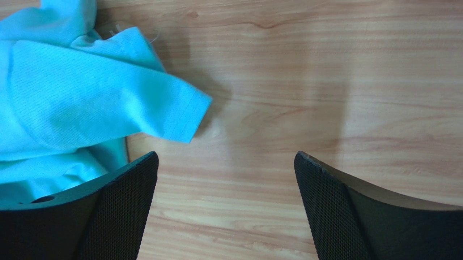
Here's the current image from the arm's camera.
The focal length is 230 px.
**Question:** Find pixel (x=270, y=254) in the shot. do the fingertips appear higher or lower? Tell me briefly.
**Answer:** In the shot, the fingertips appear higher than pixel (x=270, y=254).

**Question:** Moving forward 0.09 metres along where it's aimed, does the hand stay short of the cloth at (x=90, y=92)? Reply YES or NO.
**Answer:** NO.

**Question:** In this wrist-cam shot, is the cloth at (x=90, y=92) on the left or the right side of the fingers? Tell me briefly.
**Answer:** For alignment with the cloth at (x=90, y=92), the direction of travel is left.

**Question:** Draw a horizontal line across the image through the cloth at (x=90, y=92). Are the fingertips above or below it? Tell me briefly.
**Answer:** In the image, the fingertips are below the cloth at (x=90, y=92).

